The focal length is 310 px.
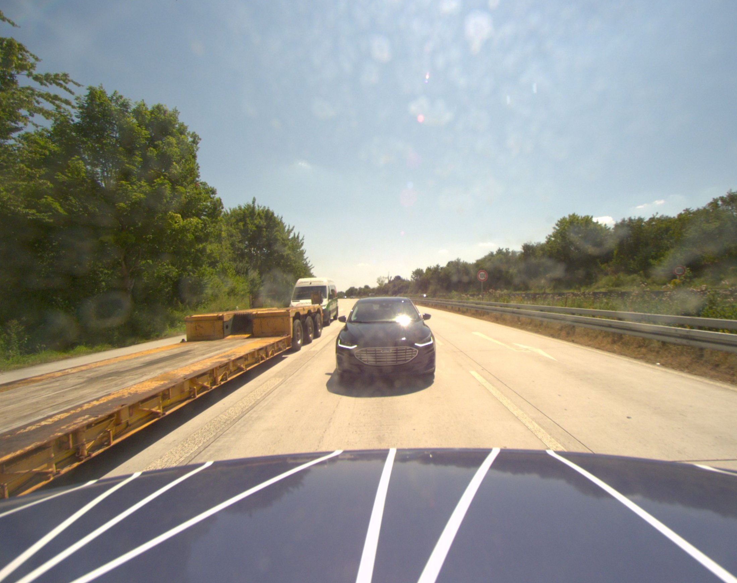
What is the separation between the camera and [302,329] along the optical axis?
32.0 feet

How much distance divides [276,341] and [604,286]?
3178 cm

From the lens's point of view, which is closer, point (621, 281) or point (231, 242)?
point (621, 281)

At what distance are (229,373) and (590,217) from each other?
1598 inches

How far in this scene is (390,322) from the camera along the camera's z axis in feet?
23.1

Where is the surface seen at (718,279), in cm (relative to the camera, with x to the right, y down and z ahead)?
(2267, -77, 1792)

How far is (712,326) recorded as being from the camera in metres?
5.62

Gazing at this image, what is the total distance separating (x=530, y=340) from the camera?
9.44 meters

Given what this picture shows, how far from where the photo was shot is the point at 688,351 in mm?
5224

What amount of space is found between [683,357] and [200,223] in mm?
19930

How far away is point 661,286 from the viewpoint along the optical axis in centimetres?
2170

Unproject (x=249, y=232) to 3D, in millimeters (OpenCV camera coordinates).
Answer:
(-13397, -6788, 36527)

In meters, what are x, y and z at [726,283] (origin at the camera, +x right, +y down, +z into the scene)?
(22.00, -0.49, 16.91)

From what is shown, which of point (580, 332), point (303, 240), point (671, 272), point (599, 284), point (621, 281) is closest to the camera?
point (580, 332)

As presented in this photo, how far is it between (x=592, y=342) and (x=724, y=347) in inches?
131

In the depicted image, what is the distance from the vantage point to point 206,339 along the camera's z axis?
823 centimetres

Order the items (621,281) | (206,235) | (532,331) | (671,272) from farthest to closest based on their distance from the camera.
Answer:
1. (621,281)
2. (671,272)
3. (206,235)
4. (532,331)

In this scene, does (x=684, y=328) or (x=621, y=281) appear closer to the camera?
(x=684, y=328)

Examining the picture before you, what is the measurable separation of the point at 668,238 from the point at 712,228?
659cm

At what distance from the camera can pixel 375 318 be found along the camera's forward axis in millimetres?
8279

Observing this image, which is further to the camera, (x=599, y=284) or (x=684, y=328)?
(x=599, y=284)

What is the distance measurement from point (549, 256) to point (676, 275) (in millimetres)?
19808

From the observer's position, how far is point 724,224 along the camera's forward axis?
62.1ft
